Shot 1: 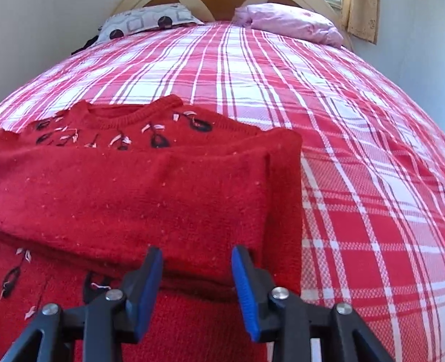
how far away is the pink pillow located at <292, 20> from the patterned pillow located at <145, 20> 0.781 m
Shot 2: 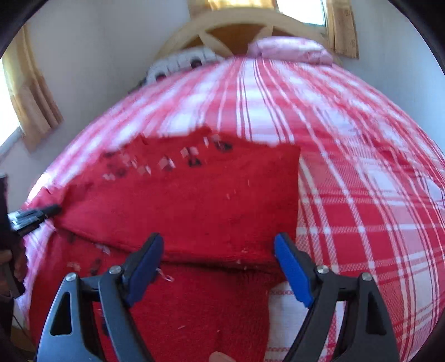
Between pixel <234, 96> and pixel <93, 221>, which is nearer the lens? pixel <93, 221>
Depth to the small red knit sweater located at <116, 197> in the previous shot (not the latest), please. 0.148 m
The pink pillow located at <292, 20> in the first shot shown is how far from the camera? 0.881 m
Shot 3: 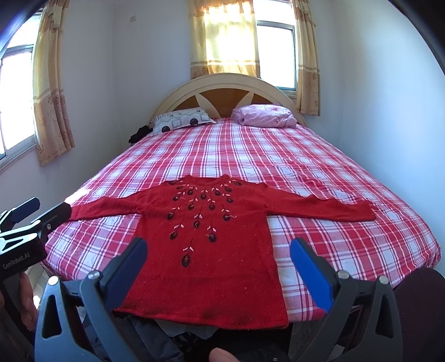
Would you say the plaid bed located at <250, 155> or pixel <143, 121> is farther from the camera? pixel <143, 121>
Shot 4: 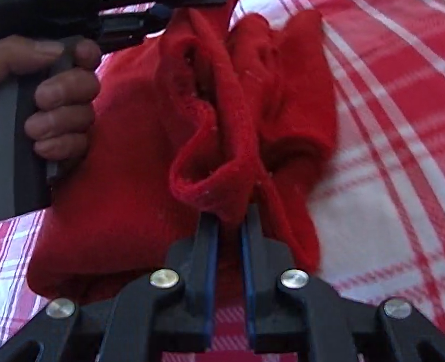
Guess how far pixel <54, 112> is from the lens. 0.163 m
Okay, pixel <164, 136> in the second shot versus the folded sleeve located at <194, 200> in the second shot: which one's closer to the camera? the folded sleeve located at <194, 200> in the second shot
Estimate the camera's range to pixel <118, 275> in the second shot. 0.064 m
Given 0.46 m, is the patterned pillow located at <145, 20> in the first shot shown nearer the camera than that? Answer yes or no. no
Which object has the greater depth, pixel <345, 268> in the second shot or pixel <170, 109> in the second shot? pixel <170, 109> in the second shot
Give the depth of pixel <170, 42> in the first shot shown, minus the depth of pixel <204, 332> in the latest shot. 0.570 m
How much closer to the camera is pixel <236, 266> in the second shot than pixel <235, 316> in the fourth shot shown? 0.023 m
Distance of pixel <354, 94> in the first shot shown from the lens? 0.384 m
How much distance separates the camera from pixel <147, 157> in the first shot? 0.185 m
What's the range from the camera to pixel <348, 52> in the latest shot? 0.213 m
